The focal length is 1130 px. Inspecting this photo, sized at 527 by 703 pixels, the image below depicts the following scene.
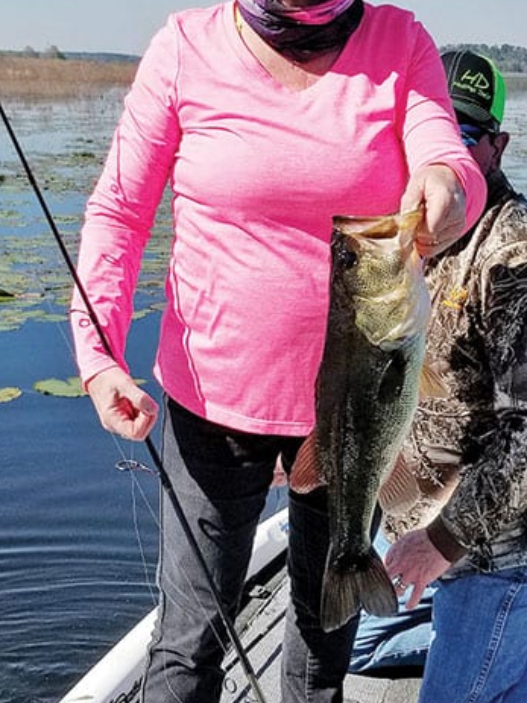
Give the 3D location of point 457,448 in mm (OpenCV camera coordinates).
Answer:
(519, 259, 3020)

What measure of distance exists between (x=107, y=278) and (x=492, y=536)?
4.07 feet

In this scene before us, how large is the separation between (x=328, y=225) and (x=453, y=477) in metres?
0.96

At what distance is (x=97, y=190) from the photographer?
2.49 meters

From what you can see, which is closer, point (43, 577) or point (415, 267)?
point (415, 267)

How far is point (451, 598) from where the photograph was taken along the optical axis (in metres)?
3.08

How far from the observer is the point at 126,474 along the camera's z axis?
733cm

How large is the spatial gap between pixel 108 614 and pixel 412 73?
3.96m

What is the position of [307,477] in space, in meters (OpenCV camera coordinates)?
(0.09, 0.27, 2.41)

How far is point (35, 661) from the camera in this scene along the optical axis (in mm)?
5298

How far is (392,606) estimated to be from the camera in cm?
240

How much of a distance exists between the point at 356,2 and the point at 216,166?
0.48m

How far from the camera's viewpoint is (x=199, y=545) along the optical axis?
100 inches

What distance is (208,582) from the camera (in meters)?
2.48

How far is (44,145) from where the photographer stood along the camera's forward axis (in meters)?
23.2

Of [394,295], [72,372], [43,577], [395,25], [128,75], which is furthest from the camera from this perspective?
[128,75]

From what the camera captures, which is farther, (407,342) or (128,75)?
(128,75)

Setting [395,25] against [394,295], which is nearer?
[394,295]

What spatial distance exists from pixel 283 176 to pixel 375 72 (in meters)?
0.31

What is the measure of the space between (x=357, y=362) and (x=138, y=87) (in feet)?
2.62

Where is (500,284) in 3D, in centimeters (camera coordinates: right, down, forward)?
(59, -17, 282)

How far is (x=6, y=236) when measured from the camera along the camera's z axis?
47.7 ft

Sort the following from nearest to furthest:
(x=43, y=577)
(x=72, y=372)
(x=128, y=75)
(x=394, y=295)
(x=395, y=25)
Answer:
1. (x=394, y=295)
2. (x=395, y=25)
3. (x=43, y=577)
4. (x=72, y=372)
5. (x=128, y=75)
